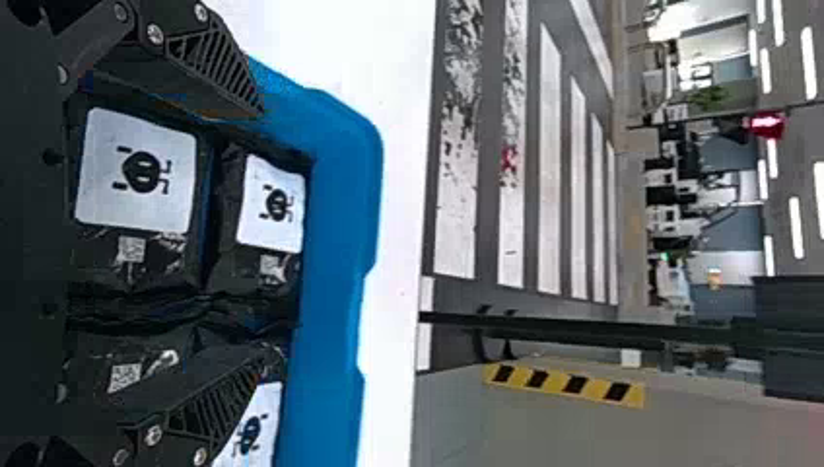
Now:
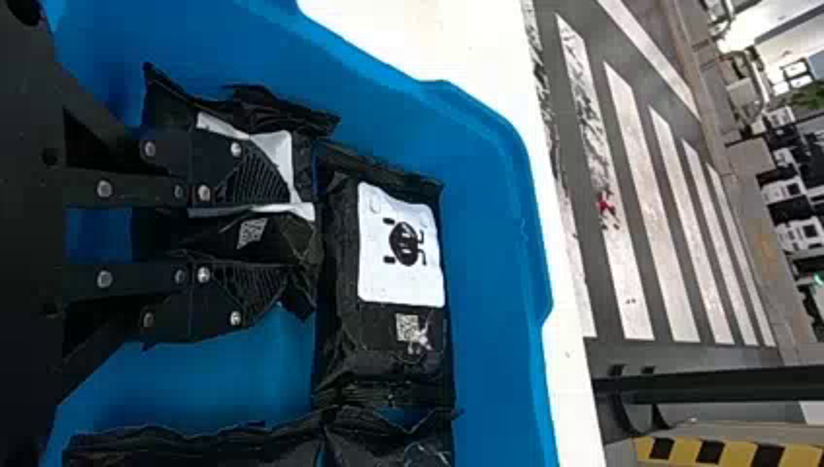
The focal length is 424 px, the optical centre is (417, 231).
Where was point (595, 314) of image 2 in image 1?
[477, 259]
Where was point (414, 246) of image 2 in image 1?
[284, 207]
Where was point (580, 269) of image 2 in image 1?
[471, 218]
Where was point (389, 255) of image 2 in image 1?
[264, 213]
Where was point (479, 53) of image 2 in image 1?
[379, 39]
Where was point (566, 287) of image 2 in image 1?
[411, 243]
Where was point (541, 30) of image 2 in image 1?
out of view
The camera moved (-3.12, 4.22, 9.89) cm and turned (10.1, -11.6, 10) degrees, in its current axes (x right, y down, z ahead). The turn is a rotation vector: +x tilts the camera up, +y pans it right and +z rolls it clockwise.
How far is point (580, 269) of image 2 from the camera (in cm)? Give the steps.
Same point in image 1: (471, 218)
Lens distortion: small
Without the rotation = (471, 218) rotated by (-10.1, 11.6, -10) degrees = (566, 277)
Parallax in x = 566 - 580 = -14 px
Pixels from centre = 566 - 417 = 149 px
Depth = (focal length * move right - pixels from centre * move ahead) / parallax = (424 * (-3.12) - 149 * 9.89) / (-14) = (-1322.88 - 1473.61) / (-14) = -2796.49 / (-14) = 199.7 cm
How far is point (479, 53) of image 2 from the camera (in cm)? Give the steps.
Same point in image 1: (379, 39)
Lens distortion: small
Without the rotation = (379, 39) rotated by (-10.1, 11.6, -10) degrees = (440, 125)
Parallax in y = 125 - 53 = 72 px
Pixels from centre = 125 - 231 = -106 px
Depth = (focal length * move down - pixels from centre * move ahead) / parallax = (424 * 4.22 - (-106) * 9.89) / 72 = (1789.28 - (-1048.34)) / 72 = 2837.62 / 72 = 39.4 cm
